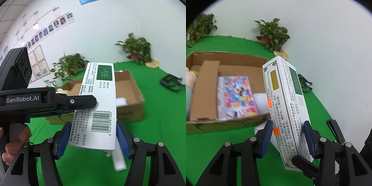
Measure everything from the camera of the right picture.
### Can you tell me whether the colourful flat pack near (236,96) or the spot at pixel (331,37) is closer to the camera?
the colourful flat pack near (236,96)

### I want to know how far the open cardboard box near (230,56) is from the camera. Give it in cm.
~37.2 cm

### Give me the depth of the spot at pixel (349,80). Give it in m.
~0.397 m

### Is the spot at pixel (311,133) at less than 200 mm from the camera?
yes

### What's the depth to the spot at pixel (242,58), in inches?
~16.3 in

